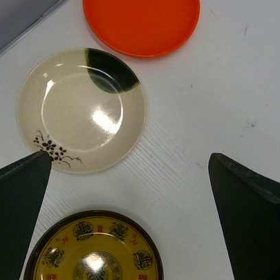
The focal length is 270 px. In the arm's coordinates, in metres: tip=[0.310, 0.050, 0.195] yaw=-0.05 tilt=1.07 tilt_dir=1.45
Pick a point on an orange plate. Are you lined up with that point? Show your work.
Orange plate: pixel (141, 4)
Going straight down, the gripper lands at: (115, 167)
Gap right in the picture: about 0.029 m
Gap up in the picture: about 0.214 m
Picture right, in the arm's axes = (cos(yaw), sin(yaw)) = (cos(-0.05), sin(-0.05)) = (0.999, -0.050)
Picture up, in the arm's axes = (-sin(yaw), cos(yaw)) = (0.050, 0.999)
Move = gap right * picture right + gap up * picture up = 0.029 * (0.999, -0.050) + 0.214 * (0.050, 0.999) = (0.040, 0.212) m
Goal = tip + move = (0.310, 0.050) + (0.040, 0.212) = (0.350, 0.262) m
Distance to move = sqrt(0.040^2 + 0.212^2) = 0.216 m
Lined up (within 0.02 m)? 0.216 >= 0.02, so no
